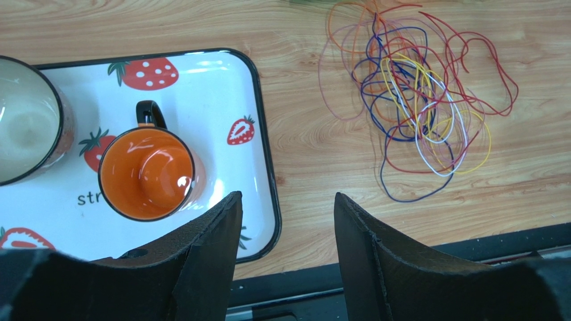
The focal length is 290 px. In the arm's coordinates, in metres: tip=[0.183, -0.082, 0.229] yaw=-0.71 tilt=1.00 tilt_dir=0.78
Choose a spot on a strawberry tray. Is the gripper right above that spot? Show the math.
Strawberry tray: pixel (201, 73)
Spot straight below the gripper: (267, 199)
Error right in the image ≈ -0.088 m
Error up in the image ≈ 0.158 m
Image right, in the arm's axes = (cos(yaw), sin(yaw)) = (cos(-0.71), sin(-0.71)) = (0.758, -0.652)
Image up, in the arm's axes = (-sin(yaw), cos(yaw)) = (0.652, 0.758)
Move = error right * image right + error up * image up = -0.088 * (0.758, -0.652) + 0.158 * (0.652, 0.758) = (0.036, 0.177) m
Goal = tip + move = (0.183, -0.082) + (0.036, 0.177) = (0.219, 0.095) m
Length of the move = sqrt(0.036^2 + 0.177^2) = 0.181 m
Lined up (within 0.02 m)? 0.181 >= 0.02, so no
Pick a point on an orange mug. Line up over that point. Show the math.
Orange mug: pixel (147, 175)
Spot straight below the gripper: (267, 199)
Error right in the image ≈ -0.142 m
Error up in the image ≈ 0.026 m
Image right, in the arm's axes = (cos(yaw), sin(yaw)) = (cos(-0.71), sin(-0.71)) = (0.758, -0.652)
Image up, in the arm's axes = (-sin(yaw), cos(yaw)) = (0.652, 0.758)
Move = error right * image right + error up * image up = -0.142 * (0.758, -0.652) + 0.026 * (0.652, 0.758) = (-0.091, 0.112) m
Goal = tip + move = (0.183, -0.082) + (-0.091, 0.112) = (0.092, 0.030) m
Length of the move = sqrt((-0.091)^2 + 0.112^2) = 0.144 m
Lined up before moving (within 0.02 m)? 0.144 >= 0.02, so no
